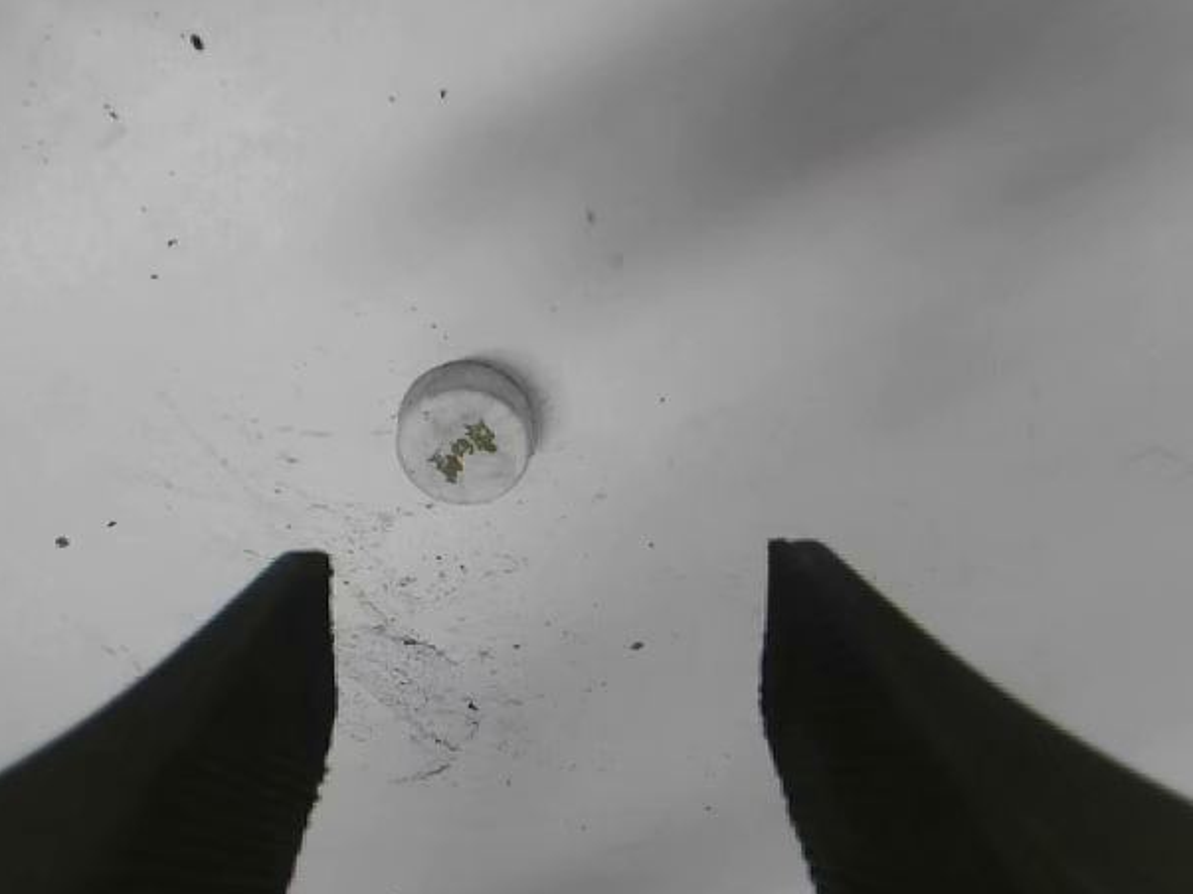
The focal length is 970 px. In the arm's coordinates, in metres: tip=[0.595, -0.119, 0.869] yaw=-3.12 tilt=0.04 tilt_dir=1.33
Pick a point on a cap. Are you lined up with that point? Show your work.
Cap: pixel (467, 428)
Where the gripper would land: (551, 339)
Error right in the picture ≈ -0.017 m
Error up in the picture ≈ -0.015 m
Picture right, in the arm's axes = (cos(yaw), sin(yaw)) = (cos(-3.12), sin(-3.12)) = (-1.000, -0.022)
Picture up, in the arm's axes = (-sin(yaw), cos(yaw)) = (0.022, -1.000)
Move = error right × picture right + error up × picture up = -0.017 × (-1.000, -0.022) + (-0.015) × (0.022, -1.000) = (0.017, 0.015) m
Goal = tip + move = (0.595, -0.119) + (0.017, 0.015) = (0.612, -0.104) m
Distance to move = √(0.017² + 0.015²) = 0.023 m
Lined up (within 0.02 m)? 0.023 ≥ 0.02, so no
